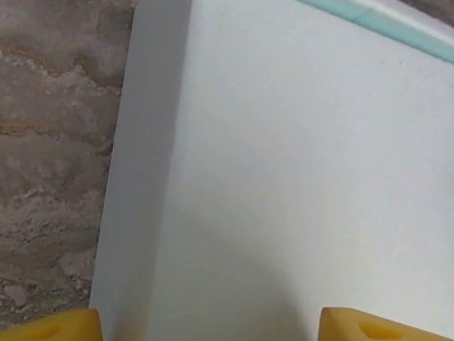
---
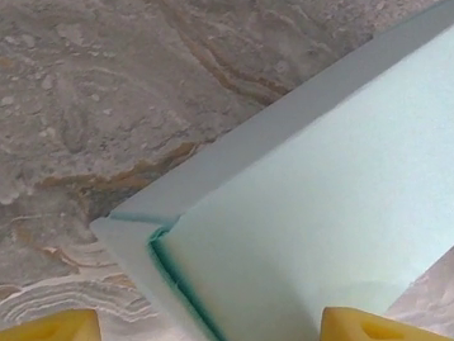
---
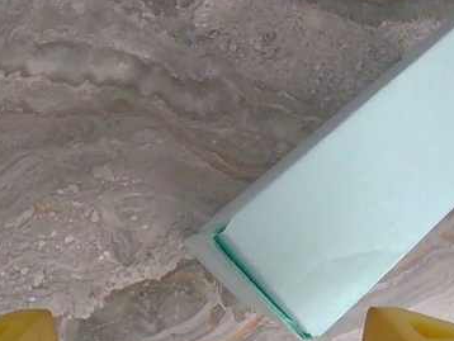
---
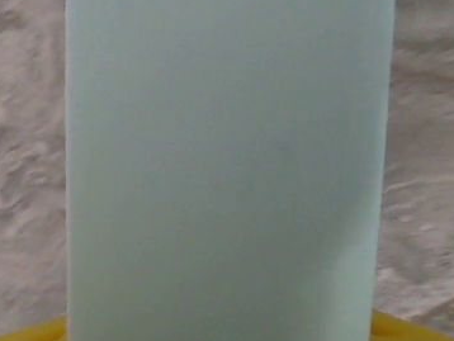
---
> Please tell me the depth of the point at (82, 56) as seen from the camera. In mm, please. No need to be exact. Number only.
63
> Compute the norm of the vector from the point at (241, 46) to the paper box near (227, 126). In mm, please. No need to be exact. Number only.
10
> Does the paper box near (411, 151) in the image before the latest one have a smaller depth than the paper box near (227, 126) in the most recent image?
No.
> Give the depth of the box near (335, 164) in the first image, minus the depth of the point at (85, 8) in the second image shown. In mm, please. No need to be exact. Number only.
-84
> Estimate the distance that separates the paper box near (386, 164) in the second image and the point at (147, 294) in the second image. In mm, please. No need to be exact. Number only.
99
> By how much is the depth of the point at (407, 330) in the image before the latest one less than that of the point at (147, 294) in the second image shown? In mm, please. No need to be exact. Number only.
93
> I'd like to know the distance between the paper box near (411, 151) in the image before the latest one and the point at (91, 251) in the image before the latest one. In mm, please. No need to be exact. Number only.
151
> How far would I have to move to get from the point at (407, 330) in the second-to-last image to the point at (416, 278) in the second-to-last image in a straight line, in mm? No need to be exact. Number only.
190
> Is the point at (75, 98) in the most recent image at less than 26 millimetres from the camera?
No.
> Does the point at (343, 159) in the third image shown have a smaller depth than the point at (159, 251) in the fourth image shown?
No.
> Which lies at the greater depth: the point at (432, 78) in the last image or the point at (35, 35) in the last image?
point at (35, 35) in the last image
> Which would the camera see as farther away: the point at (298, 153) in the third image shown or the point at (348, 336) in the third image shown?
point at (348, 336) in the third image shown
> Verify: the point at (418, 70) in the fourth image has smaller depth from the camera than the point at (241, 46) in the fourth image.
No.
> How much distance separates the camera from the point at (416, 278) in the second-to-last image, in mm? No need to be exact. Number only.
257
